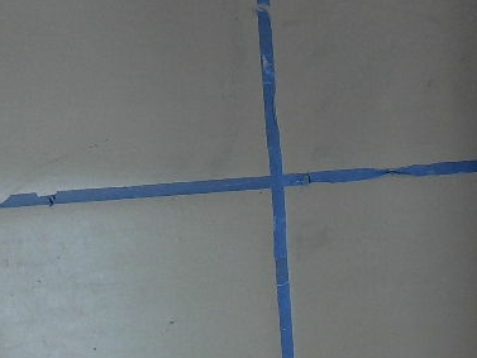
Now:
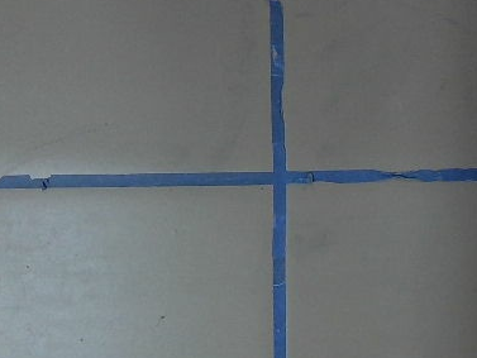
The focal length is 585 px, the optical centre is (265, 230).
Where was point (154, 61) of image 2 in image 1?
[150, 76]
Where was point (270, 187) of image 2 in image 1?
[268, 191]
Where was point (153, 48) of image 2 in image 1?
[148, 64]
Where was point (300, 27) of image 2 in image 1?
[288, 34]
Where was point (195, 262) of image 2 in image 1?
[200, 267]
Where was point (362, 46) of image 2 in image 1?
[349, 49]
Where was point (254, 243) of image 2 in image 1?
[256, 246]
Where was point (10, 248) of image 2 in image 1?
[22, 264]
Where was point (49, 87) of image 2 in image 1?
[50, 108]
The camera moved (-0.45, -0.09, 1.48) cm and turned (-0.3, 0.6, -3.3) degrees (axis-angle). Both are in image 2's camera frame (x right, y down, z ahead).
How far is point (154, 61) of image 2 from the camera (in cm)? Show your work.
In image 1: (150, 76)
Lens distortion: small
With the camera's turn undone = (150, 76) rotated by (0.3, -0.6, 3.3) degrees = (153, 66)
Disparity in y = 66 − 61 = 5 px, too small to triangulate
Estimated depth ≈ 43.6 cm
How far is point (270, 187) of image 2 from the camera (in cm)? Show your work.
In image 1: (268, 191)
Lens distortion: small
With the camera's turn undone = (268, 191) rotated by (0.3, -0.6, 3.3) degrees = (264, 188)
Disparity in x = 264 − 270 = -6 px, too small to triangulate
Estimated depth ≈ 45.3 cm
